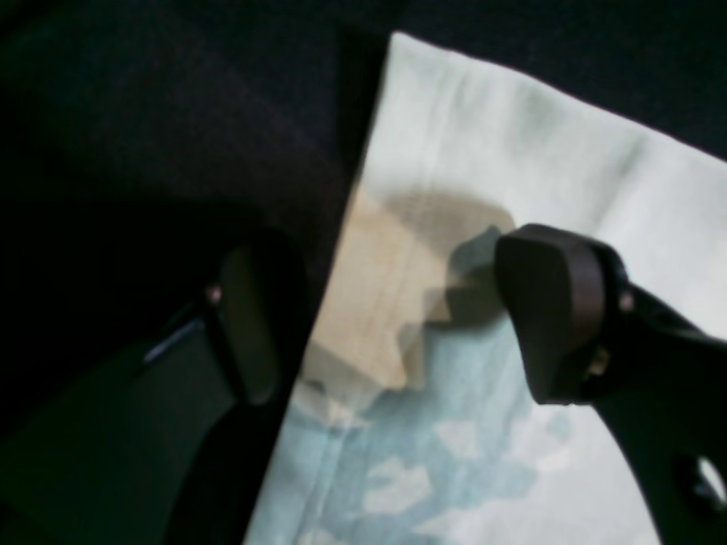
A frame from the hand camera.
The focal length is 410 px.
sensor-to-cloth at column 601, row 188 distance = 11 cm
est. distance the cloth at column 601, row 188 to pixel column 254, row 48 = 11 cm
camera range to pixel column 170, row 147 = 12 cm
range to pixel column 81, row 128 = 12 cm
estimated 3D distance, pixel column 561, row 89 to pixel column 440, row 156 = 4 cm
distance from camera to pixel column 254, row 48 = 12 cm
pixel column 561, row 89 distance to camera = 11 cm
